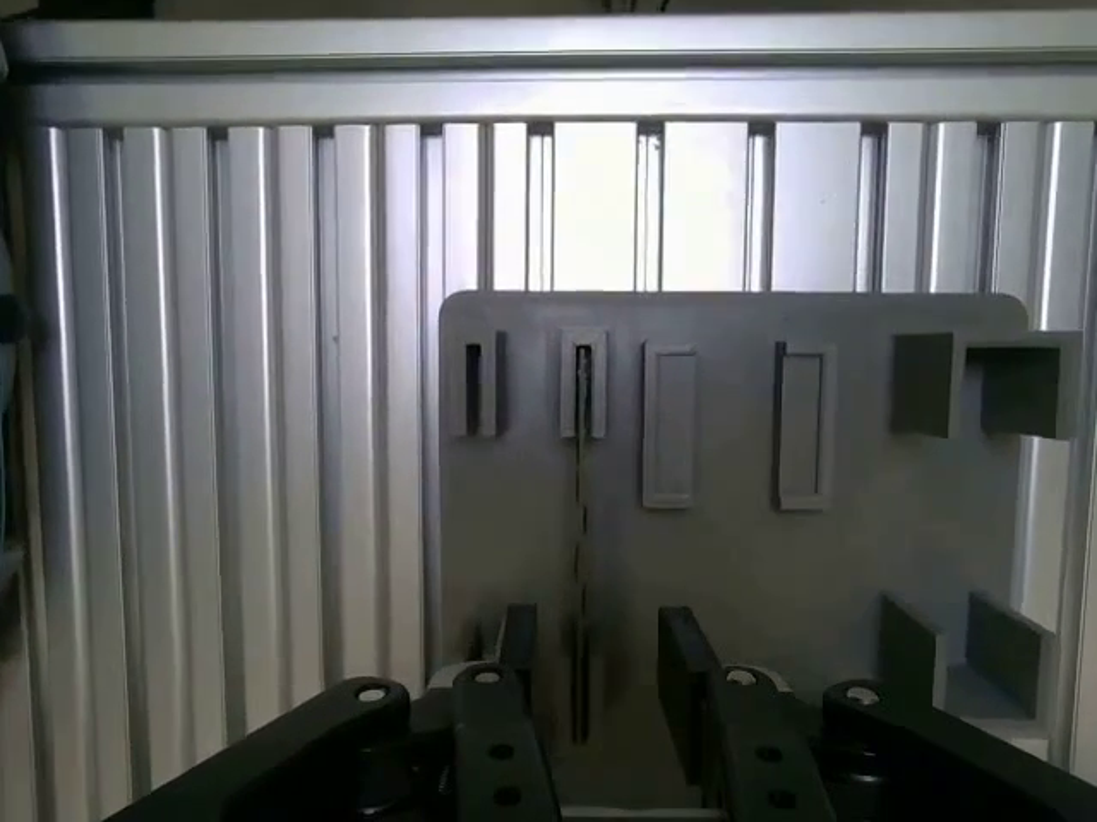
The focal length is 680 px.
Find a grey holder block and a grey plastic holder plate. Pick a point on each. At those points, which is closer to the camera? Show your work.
Grey holder block: at (1031, 369), depth ≈ 21.2 cm
Grey plastic holder plate: at (760, 500), depth ≈ 24.1 cm
Depths: 21.2 < 24.1
Closer: grey holder block
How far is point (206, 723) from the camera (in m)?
0.266
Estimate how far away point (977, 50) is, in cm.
23.5
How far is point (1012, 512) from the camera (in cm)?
24.0
